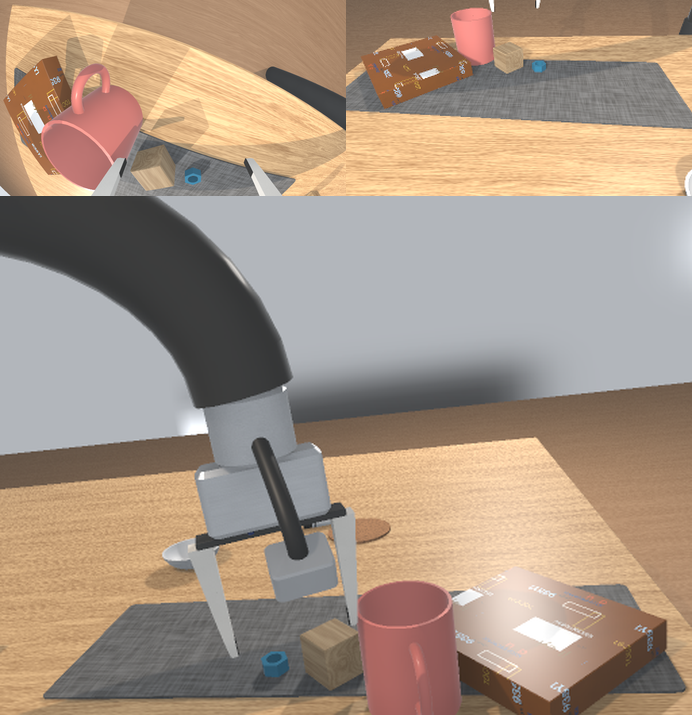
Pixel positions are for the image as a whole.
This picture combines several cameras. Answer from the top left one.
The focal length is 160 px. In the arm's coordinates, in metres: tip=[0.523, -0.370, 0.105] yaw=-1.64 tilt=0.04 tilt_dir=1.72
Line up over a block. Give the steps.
Block: pixel (154, 168)
Spot straight below the gripper: (185, 110)
Gap right in the image ≈ -0.036 m
Gap up in the image ≈ -0.059 m
Image right, in the arm's axes = (cos(yaw), sin(yaw)) = (cos(-1.64), sin(-1.64)) = (-0.069, -0.998)
Image up, in the arm's axes = (-sin(yaw), cos(yaw)) = (0.998, -0.069)
Move = gap right × image right + gap up × image up = -0.036 × (-0.069, -0.998) + (-0.059) × (0.998, -0.069) = (-0.056, 0.040) m
Goal = tip + move = (0.523, -0.370) + (-0.056, 0.040) = (0.467, -0.330) m
Length of the move = √((-0.056)² + 0.040²) = 0.069 m
Lined up before moving (within 0.02 m)? 0.069 ≥ 0.02, so no
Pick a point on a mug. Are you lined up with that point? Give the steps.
Mug: pixel (98, 121)
Spot straight below the gripper: (185, 110)
Gap right in the image ≈ -0.075 m
Gap up in the image ≈ 0.025 m (measured in the arm's xy plane; from this camera angle, the point appears below the landing spot)
Image right, in the arm's axes = (cos(yaw), sin(yaw)) = (cos(-1.64), sin(-1.64)) = (-0.069, -0.998)
Image up, in the arm's axes = (-sin(yaw), cos(yaw)) = (0.998, -0.069)
Move = gap right × image right + gap up × image up = -0.075 × (-0.069, -0.998) + 0.025 × (0.998, -0.069) = (0.030, 0.073) m
Goal = tip + move = (0.523, -0.370) + (0.030, 0.073) = (0.553, -0.297) m
Length of the move = √(0.030² + 0.073²) = 0.079 m
Lined up (within 0.02 m)? 0.079 ≥ 0.02, so no
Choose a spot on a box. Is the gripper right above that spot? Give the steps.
Box: pixel (38, 105)
Spot straight below the gripper: (185, 110)
Gap right in the image ≈ -0.216 m
Gap up in the image ≈ 0.012 m
Image right, in the arm's axes = (cos(yaw), sin(yaw)) = (cos(-1.64), sin(-1.64)) = (-0.069, -0.998)
Image up, in the arm's axes = (-sin(yaw), cos(yaw)) = (0.998, -0.069)
Move = gap right × image right + gap up × image up = -0.216 × (-0.069, -0.998) + 0.012 × (0.998, -0.069) = (0.027, 0.215) m
Goal = tip + move = (0.523, -0.370) + (0.027, 0.215) = (0.550, -0.155) m
Length of the move = √(0.027² + 0.215²) = 0.217 m
Lined up (within 0.02 m)? 0.217 ≥ 0.02, so no
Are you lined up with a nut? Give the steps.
Nut: pixel (192, 179)
Spot straight below the gripper: (185, 110)
Gap right in the image ≈ 0.018 m
Gap up in the image ≈ -0.121 m
Image right, in the arm's axes = (cos(yaw), sin(yaw)) = (cos(-1.64), sin(-1.64)) = (-0.069, -0.998)
Image up, in the arm's axes = (-sin(yaw), cos(yaw)) = (0.998, -0.069)
Move = gap right × image right + gap up × image up = 0.018 × (-0.069, -0.998) + (-0.121) × (0.998, -0.069) = (-0.122, -0.010) m
Goal = tip + move = (0.523, -0.370) + (-0.122, -0.010) = (0.401, -0.380) m
Length of the move = √((-0.122)² + (-0.010)²) = 0.122 m
Lined up (within 0.02 m)? 0.122 ≥ 0.02, so no
